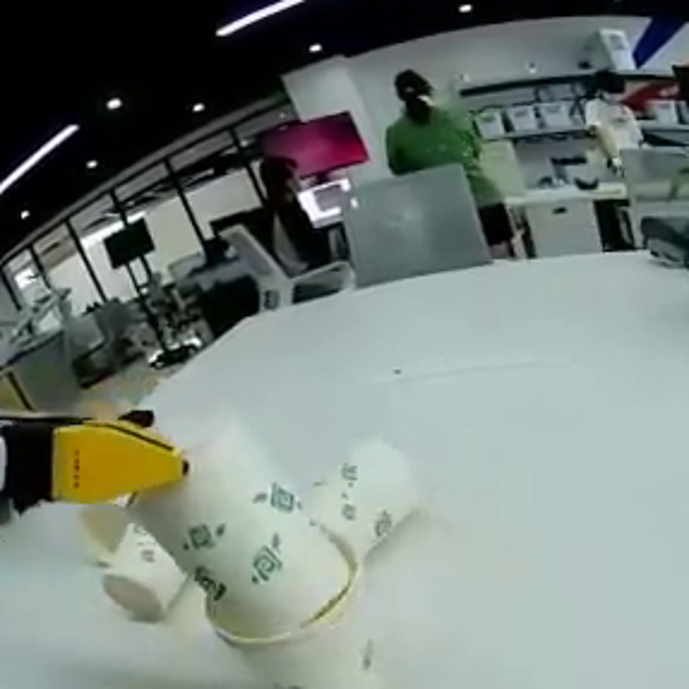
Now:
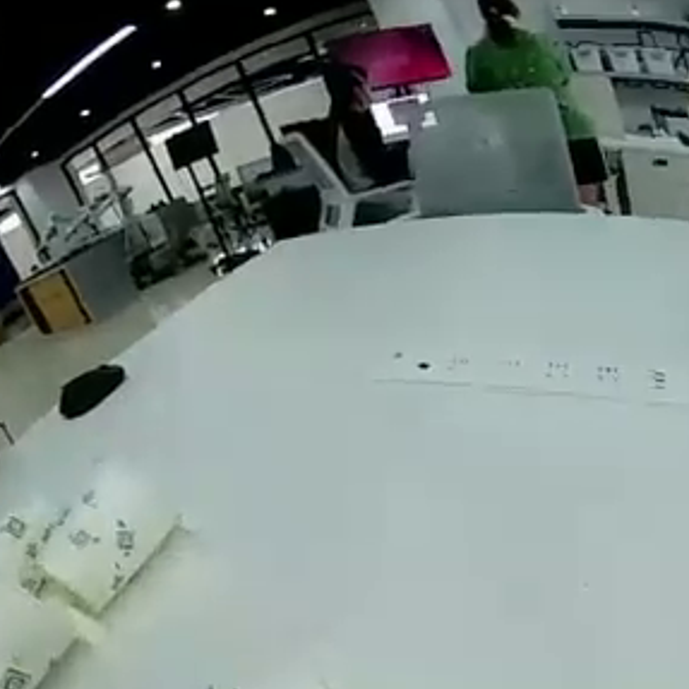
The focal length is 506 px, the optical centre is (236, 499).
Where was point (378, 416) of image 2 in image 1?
[377, 400]
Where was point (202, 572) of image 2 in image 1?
[292, 491]
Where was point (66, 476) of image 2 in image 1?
hidden
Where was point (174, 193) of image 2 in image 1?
[108, 294]
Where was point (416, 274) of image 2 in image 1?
[373, 323]
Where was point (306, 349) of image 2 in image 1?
[306, 377]
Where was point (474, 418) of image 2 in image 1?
[440, 390]
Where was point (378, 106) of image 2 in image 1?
[304, 194]
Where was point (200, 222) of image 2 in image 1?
[135, 321]
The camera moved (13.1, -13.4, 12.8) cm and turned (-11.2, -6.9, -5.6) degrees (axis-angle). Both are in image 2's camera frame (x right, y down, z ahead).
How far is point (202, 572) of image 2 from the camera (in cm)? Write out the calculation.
Match in image 1: (292, 491)
Lens distortion: small
With the camera's turn undone = (292, 491) rotated by (11.2, 6.9, 5.6) degrees = (362, 398)
Disparity in y = 398 - 572 = -174 px
Pixels from centre = 398 - 499 = -101 px
Depth = (focal length * move down - pixels from centre * move ahead) / disparity = (506 * (-13.4) - (-101) * 12.8) / (-174) = (-6780.4 - (-1292.8)) / (-174) = -5487.6 / (-174) = 31.5 cm
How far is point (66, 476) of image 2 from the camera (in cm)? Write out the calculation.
Match in image 1: hidden, so can't triangulate
Estimated depth ~ 49.5 cm
